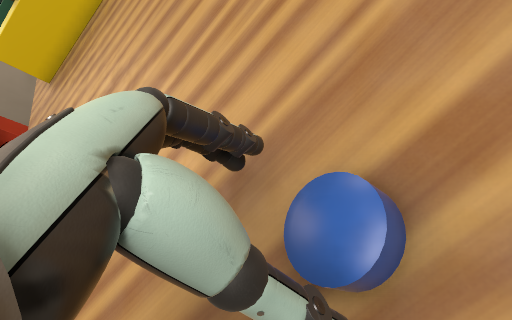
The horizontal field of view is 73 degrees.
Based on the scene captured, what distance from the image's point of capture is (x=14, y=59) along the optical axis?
0.806 meters

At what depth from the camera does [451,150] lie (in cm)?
16.4

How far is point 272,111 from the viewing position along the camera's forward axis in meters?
0.260

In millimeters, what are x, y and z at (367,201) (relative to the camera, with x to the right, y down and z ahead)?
(50, 19, 156)

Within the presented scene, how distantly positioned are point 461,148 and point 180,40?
0.349 m

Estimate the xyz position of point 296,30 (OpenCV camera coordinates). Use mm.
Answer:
(32, -103, 275)

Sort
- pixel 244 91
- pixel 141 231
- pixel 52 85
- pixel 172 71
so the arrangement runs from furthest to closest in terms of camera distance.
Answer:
pixel 52 85 → pixel 172 71 → pixel 244 91 → pixel 141 231

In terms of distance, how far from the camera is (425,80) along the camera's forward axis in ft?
0.608

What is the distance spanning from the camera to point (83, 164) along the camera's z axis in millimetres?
69

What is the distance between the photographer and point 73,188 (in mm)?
64

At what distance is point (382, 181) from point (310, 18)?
0.495 ft

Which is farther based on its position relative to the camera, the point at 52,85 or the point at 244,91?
the point at 52,85

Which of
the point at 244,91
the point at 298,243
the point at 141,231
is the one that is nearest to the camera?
the point at 141,231

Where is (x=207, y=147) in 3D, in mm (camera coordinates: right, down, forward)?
(-21, -5, 151)

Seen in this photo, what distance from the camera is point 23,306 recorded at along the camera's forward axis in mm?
51

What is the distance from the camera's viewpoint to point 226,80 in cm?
31.8

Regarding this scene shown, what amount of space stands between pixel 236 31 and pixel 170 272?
0.298m

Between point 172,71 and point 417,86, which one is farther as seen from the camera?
point 172,71

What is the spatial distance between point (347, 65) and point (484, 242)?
0.431 ft

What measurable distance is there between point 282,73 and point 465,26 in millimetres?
124

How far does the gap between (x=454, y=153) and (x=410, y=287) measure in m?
0.065

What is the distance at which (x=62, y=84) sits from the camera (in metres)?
0.767

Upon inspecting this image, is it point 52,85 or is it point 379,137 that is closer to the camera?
point 379,137
